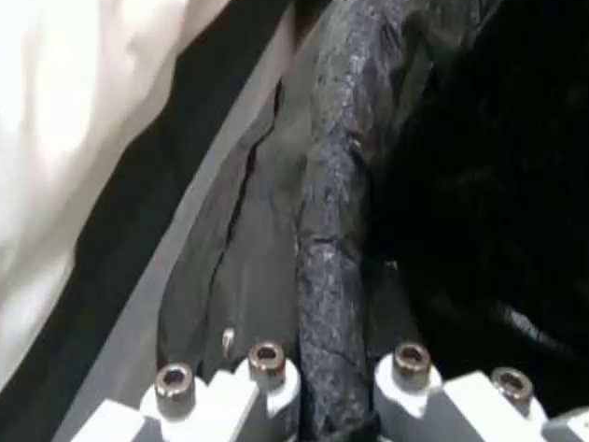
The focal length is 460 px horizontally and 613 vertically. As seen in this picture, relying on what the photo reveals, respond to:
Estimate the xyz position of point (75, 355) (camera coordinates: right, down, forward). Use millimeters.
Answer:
(-177, 81, 355)

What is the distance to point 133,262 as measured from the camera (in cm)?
42.1

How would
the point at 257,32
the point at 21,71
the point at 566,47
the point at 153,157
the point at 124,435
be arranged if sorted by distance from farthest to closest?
the point at 257,32 > the point at 153,157 > the point at 21,71 > the point at 566,47 > the point at 124,435

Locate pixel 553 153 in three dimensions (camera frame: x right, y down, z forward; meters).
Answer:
(0.101, -0.020, 0.182)

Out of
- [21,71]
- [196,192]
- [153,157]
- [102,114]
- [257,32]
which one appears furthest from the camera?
[257,32]

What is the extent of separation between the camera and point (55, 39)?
26.2 centimetres

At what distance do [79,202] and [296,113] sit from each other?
0.24 meters

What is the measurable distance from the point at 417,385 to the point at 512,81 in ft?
0.35

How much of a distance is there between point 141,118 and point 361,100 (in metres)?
0.29

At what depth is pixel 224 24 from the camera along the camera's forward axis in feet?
1.84

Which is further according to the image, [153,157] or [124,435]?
[153,157]

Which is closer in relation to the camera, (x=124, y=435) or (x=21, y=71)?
(x=124, y=435)

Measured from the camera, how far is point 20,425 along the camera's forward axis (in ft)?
1.01

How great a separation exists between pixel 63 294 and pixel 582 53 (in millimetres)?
336

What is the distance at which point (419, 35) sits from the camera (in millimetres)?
131

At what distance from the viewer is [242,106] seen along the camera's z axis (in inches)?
24.97

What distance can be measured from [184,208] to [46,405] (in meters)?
0.22

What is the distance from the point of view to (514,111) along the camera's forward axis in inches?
6.76

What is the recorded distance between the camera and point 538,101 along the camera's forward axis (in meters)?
0.17

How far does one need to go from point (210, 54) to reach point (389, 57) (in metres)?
0.44

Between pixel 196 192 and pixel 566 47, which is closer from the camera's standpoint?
pixel 566 47

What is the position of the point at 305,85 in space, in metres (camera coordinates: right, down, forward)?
(0.003, -0.031, 0.142)

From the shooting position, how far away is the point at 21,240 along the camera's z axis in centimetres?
26.1
